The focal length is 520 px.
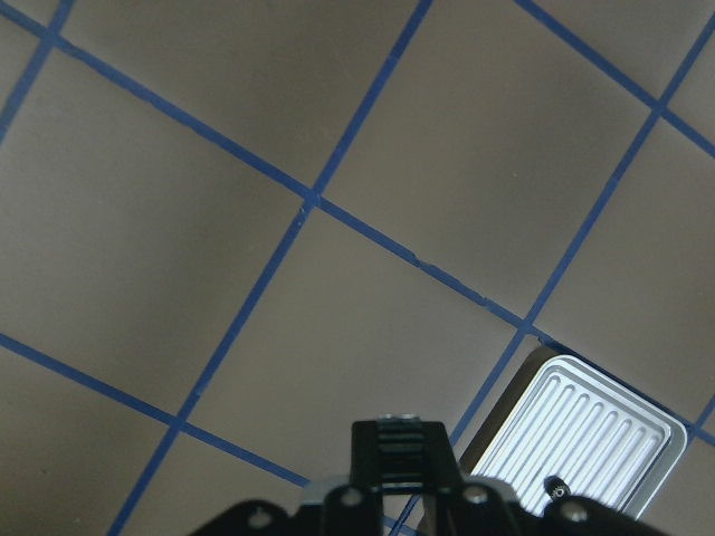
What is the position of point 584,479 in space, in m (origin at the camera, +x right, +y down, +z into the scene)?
(0.237, 0.223, 0.546)

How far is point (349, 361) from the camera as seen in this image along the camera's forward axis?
0.488 meters

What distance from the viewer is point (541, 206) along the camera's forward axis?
487 millimetres

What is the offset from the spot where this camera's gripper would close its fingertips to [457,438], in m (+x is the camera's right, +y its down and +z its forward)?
(0.086, 0.112, 0.358)

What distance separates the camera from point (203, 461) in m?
0.486

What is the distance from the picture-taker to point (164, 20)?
415mm

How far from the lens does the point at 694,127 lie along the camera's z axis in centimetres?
49.5

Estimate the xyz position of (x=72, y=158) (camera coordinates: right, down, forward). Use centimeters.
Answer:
(-23.5, -9.0, 42.4)

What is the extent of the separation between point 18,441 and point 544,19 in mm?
597

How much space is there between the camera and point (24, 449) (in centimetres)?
46.1

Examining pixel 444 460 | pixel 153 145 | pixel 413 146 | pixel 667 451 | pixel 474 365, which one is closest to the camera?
pixel 444 460

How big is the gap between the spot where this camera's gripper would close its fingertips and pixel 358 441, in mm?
21

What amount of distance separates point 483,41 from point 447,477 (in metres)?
0.420

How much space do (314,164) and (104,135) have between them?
0.172 metres

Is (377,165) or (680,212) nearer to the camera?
(377,165)

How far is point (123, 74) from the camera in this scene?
41.8cm

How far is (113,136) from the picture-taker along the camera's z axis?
42.5 centimetres

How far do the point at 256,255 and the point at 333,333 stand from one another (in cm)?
10.1

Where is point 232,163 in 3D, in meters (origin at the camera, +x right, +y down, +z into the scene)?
(-0.108, -0.089, 0.442)

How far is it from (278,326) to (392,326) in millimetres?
106

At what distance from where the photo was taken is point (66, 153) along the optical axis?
0.422 m

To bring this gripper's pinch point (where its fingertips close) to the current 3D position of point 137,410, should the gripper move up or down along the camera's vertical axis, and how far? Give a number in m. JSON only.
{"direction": "down", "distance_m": 0.071}

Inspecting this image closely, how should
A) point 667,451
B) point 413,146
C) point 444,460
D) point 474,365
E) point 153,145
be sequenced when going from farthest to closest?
point 667,451 > point 474,365 > point 413,146 > point 153,145 > point 444,460

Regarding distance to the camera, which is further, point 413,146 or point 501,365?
point 501,365

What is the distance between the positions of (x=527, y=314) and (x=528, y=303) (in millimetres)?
11

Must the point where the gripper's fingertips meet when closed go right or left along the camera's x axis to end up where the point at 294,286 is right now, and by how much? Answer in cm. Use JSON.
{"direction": "left", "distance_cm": 7.1}

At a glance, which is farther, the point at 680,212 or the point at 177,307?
the point at 680,212
